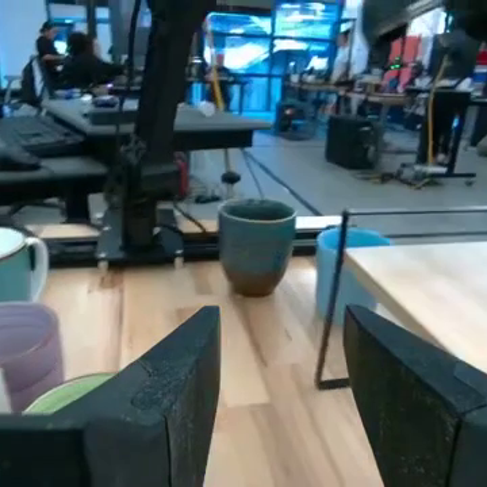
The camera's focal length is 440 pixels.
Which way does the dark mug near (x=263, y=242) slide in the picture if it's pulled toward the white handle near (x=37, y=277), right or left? left
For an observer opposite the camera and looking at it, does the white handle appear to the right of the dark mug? yes
